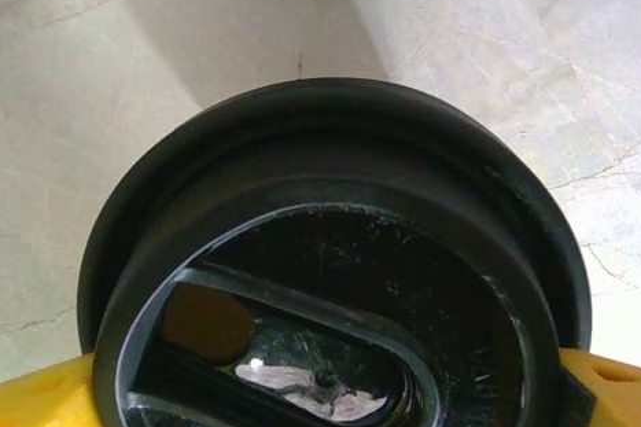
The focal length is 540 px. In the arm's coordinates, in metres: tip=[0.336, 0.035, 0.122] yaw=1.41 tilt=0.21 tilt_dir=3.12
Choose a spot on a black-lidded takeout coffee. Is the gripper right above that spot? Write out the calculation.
Black-lidded takeout coffee: at (328, 260)
Where the gripper would land: (330, 382)
Offset right in the image ≈ 0.000 m
Offset up in the image ≈ 0.026 m
Image right, in the arm's axes = (cos(yaw), sin(yaw)) = (cos(1.41), sin(1.41)) = (0.160, 0.987)
Image up, in the arm's axes = (-sin(yaw), cos(yaw)) = (-0.987, 0.160)
Move = offset right * image right + offset up * image up = 0.000 * (0.160, 0.987) + 0.026 * (-0.987, 0.160) = (-0.026, 0.004) m
Target = tip + move = (0.336, 0.035) + (-0.026, 0.004) = (0.310, 0.039) m
Length of the move = sqrt((-0.026)^2 + 0.004^2) = 0.026 m
Lined up (within 0.02 m)? 0.026 >= 0.02, so no
